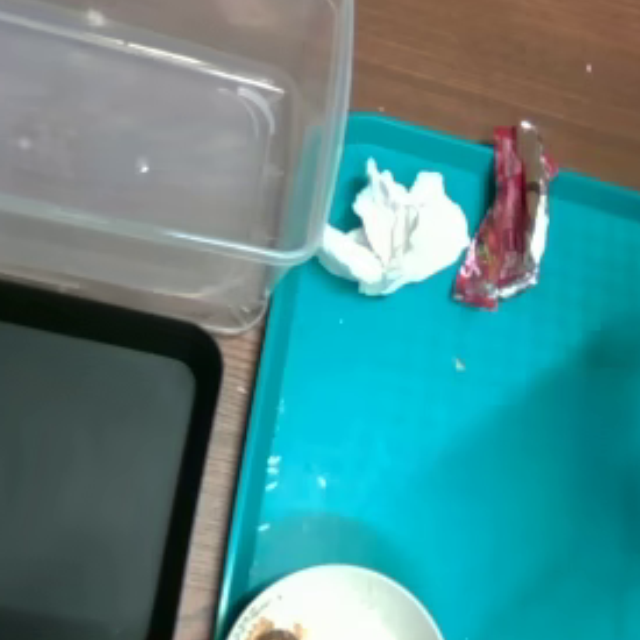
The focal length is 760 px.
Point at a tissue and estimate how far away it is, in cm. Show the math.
Position in the image: (408, 240)
Edge pixels: (355, 205), (450, 264)
Size in the image = √((450 − 355)² + (264 − 205)²) = 112 px
Actual size ≈ 7.1 cm
Distance from the camera = focal length × actual size / size in the image = 760 × 7.1 / 112 = 48.2 cm
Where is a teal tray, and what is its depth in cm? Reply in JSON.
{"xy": [471, 461], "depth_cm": 46.5}
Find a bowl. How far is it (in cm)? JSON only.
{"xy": [294, 585], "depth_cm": 40.8}
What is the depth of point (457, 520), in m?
0.452
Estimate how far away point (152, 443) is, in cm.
42.1
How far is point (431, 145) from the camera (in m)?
0.509
